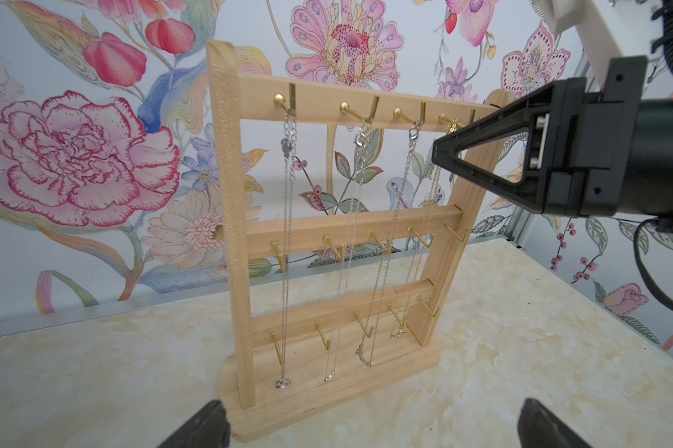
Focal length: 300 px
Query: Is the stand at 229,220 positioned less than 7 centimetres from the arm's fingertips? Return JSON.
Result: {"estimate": false}
